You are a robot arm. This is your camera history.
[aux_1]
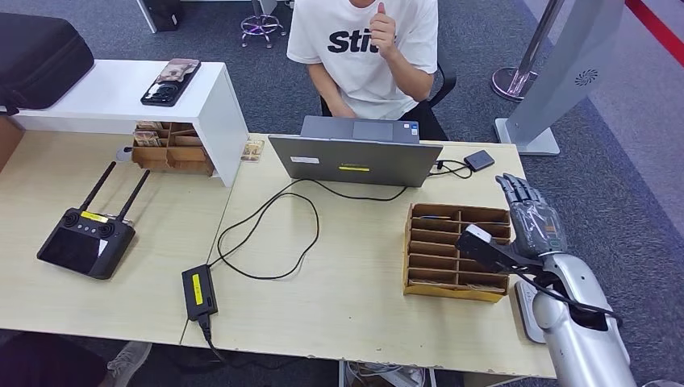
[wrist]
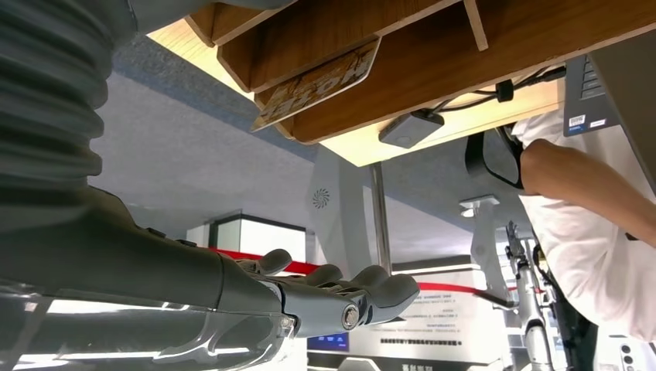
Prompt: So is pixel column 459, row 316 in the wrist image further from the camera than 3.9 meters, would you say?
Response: yes

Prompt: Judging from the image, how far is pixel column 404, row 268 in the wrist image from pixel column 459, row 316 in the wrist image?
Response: 1.64 meters

